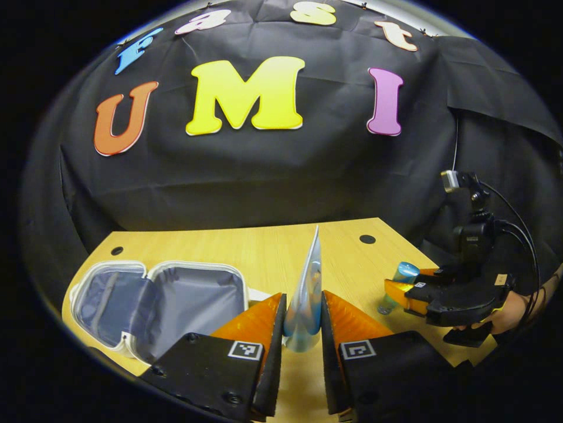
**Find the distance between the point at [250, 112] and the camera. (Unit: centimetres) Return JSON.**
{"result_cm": 45.6}

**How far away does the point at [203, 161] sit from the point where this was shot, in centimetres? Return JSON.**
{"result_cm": 50.4}

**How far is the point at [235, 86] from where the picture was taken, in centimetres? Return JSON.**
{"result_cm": 41.4}

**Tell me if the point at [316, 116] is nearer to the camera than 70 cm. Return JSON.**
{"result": true}

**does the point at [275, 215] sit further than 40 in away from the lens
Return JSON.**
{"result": false}

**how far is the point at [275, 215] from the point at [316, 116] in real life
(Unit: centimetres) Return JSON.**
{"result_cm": 37.2}

